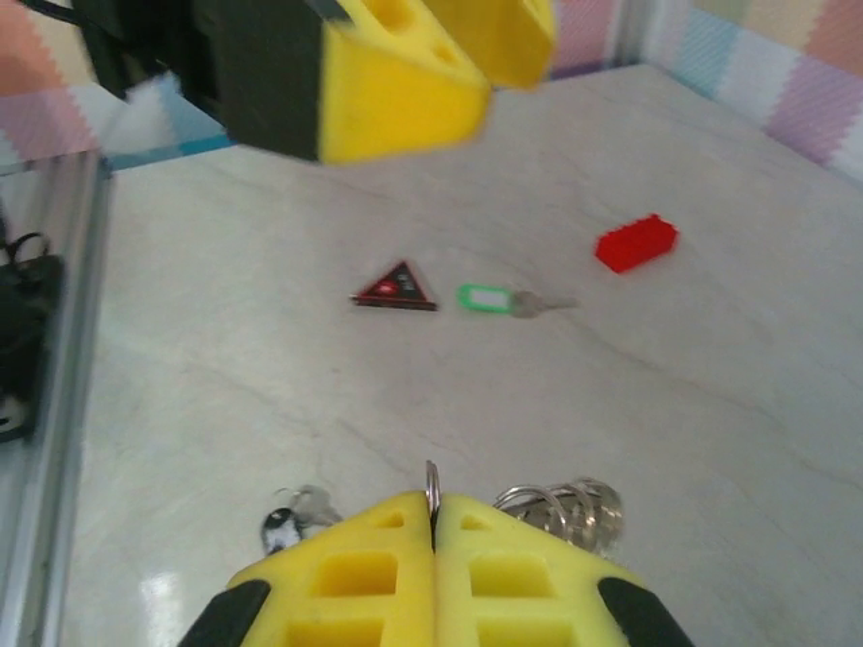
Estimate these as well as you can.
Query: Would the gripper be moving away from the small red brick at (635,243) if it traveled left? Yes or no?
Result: yes
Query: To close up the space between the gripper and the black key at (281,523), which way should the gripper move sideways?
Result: left
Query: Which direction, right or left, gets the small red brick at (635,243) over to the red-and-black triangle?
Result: left
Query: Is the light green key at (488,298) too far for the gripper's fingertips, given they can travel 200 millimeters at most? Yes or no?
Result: yes
